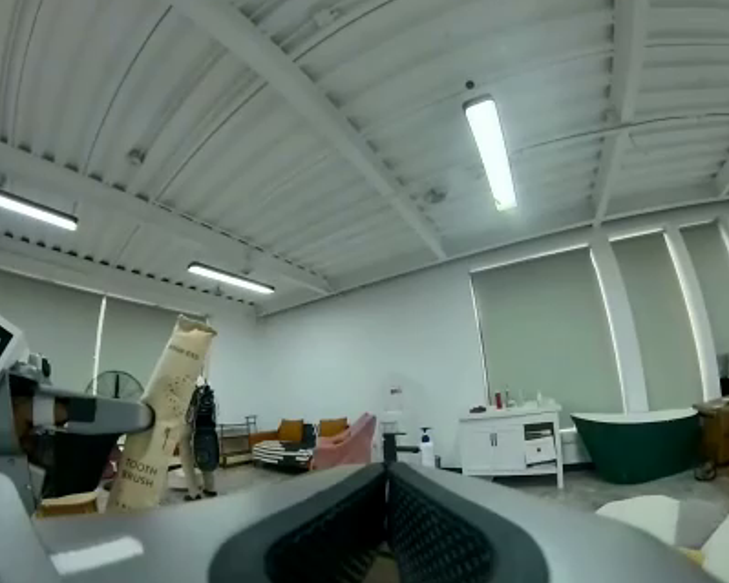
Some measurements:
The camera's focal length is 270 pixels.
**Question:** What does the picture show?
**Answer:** It shows a wide view from a robot gripper of a bright room with furniture, a green bathtub and a beige toothbrush packet held by another gripper.

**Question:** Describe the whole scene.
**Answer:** A large white room with a corrugated ceiling and long lights is seen from between dark gripper fingers. On the left, another gripper holds a beige packet printed with the words "tooth brush". Further back are a pink chair, a seat with orange cushions, a white cabinet and a dark green bathtub.

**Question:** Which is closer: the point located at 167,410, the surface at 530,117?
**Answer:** the point located at 167,410

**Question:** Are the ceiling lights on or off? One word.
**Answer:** On

